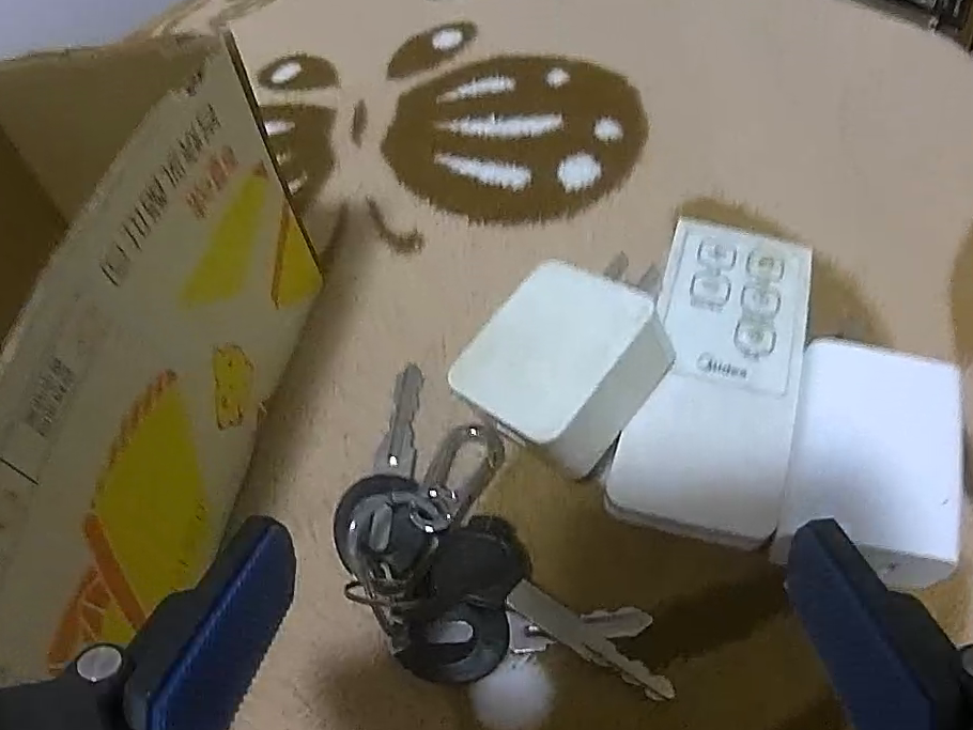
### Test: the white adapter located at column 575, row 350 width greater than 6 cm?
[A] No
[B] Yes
A

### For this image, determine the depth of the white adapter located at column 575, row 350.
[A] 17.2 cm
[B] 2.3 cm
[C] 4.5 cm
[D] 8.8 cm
A

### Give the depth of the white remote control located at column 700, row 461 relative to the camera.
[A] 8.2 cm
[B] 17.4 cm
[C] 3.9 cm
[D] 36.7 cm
B

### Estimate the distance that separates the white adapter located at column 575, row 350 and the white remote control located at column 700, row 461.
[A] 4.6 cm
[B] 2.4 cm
A

